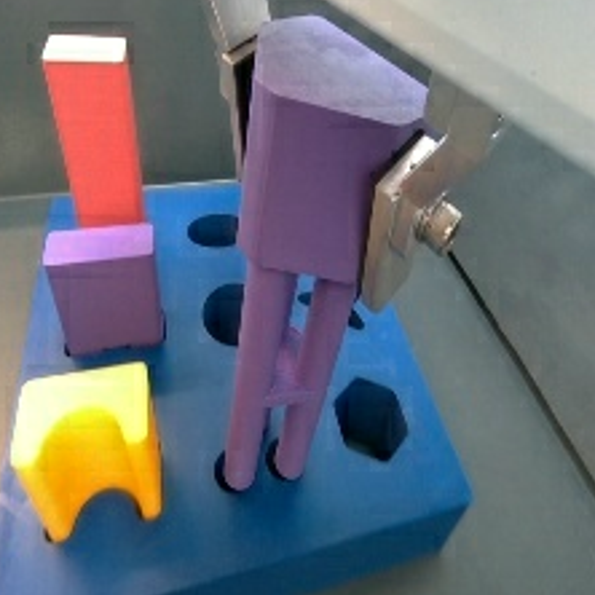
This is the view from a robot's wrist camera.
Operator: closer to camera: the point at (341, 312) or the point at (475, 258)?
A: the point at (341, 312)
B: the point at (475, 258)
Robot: A
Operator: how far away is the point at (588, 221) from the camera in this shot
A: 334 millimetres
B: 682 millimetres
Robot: A
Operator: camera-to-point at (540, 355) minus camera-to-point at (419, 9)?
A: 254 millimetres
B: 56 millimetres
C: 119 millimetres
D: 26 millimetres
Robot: A
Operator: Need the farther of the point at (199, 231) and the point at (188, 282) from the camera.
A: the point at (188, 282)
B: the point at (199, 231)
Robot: B
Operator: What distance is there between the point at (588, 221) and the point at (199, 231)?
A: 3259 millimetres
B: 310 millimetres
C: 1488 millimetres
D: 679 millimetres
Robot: B
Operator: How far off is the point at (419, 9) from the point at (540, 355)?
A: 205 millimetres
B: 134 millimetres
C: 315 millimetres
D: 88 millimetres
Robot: C
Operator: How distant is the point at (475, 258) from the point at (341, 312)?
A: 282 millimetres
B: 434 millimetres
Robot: A
